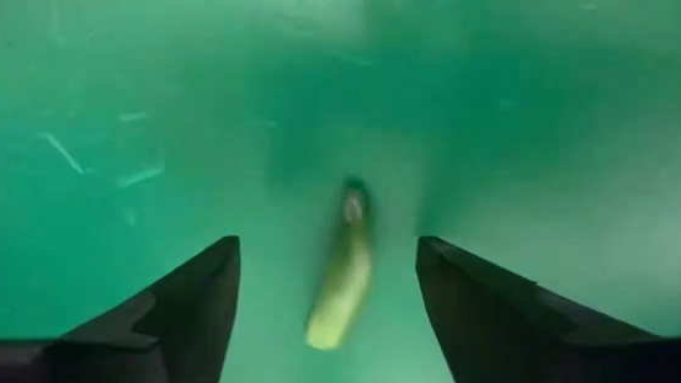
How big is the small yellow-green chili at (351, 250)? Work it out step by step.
Real span ≈ 5.1 cm
Edge pixels: (325, 349), (368, 191)
Span in the image = √((368 − 325)² + (349 − 191)²) = 164 px
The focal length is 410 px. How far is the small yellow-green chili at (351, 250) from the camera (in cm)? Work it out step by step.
Depth = focal length × real span ÷ span in the image = 410 × 5.1 ÷ 164 = 12.8 cm
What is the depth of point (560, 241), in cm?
11.2
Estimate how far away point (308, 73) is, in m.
0.104
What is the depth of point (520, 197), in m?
0.108
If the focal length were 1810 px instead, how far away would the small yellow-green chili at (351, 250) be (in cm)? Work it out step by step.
Depth = focal length × real span ÷ span in the image = 1810 × 5.1 ÷ 164 = 56.3 cm
